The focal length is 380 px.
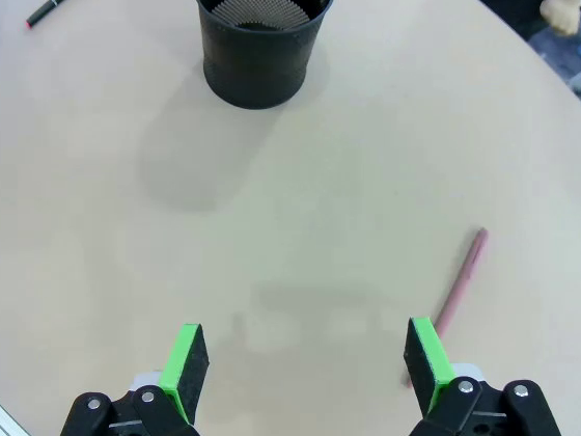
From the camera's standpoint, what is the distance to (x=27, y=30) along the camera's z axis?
265mm

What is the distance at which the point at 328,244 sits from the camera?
0.270 meters

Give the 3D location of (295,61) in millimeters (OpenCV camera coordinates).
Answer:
(3, -100, 229)

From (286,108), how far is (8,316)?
0.276 metres

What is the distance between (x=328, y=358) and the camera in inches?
10.14

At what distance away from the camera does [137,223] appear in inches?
10.04

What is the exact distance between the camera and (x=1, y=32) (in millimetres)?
261

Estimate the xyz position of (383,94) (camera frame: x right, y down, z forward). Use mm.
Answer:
(77, -102, 296)

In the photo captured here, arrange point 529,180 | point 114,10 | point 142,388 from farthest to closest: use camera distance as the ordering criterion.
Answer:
1. point 529,180
2. point 114,10
3. point 142,388

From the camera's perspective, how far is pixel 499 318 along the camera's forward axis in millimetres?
279

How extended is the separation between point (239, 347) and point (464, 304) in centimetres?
17.9

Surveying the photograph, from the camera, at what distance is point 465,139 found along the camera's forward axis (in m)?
0.300

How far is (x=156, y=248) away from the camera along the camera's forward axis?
0.834 feet

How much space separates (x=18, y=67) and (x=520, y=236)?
479mm

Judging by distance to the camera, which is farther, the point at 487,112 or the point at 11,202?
the point at 487,112

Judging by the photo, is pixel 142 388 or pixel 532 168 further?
pixel 532 168

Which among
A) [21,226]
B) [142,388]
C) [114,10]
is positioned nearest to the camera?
[142,388]

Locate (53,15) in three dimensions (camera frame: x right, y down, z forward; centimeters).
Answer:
(-22.6, -19.3, 27.0)

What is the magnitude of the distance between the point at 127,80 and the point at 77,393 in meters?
0.246

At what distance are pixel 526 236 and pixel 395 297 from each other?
0.471 ft

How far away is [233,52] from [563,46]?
6.547ft

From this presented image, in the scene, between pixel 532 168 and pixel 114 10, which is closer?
pixel 114 10

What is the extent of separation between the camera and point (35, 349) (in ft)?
0.751
